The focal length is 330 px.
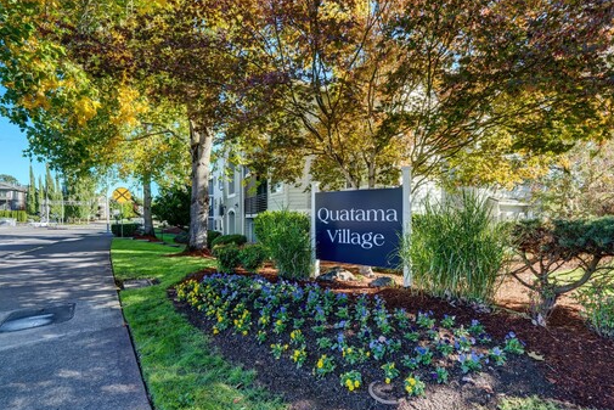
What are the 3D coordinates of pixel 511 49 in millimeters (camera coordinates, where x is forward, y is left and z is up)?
(3955, -2420, 1828)

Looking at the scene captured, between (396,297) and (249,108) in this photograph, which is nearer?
(396,297)

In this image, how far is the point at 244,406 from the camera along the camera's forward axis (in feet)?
8.19

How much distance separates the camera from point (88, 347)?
3877 millimetres

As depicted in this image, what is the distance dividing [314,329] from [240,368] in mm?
824

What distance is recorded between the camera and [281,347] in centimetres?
325

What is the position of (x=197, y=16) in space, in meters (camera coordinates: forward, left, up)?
(5.19, 1.62, 2.80)

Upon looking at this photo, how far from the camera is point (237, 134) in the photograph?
19.7 ft

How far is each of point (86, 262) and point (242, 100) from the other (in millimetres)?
9051

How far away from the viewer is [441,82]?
528 cm

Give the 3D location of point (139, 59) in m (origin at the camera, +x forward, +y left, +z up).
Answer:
(5.41, 2.60, 2.26)

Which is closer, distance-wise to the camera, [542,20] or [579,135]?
[542,20]

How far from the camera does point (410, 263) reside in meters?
4.43

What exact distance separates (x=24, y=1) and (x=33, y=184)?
3351 inches

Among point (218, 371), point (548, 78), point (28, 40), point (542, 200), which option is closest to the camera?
point (218, 371)

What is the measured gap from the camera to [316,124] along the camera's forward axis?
7159 mm

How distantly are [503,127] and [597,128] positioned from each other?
1258 millimetres

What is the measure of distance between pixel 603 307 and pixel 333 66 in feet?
15.1

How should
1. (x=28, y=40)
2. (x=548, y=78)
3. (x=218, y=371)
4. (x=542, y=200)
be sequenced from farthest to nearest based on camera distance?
(x=542, y=200) → (x=28, y=40) → (x=548, y=78) → (x=218, y=371)

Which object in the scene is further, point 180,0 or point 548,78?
point 180,0

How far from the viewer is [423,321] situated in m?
3.25

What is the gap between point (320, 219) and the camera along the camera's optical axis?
596 centimetres

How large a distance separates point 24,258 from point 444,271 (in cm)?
1435
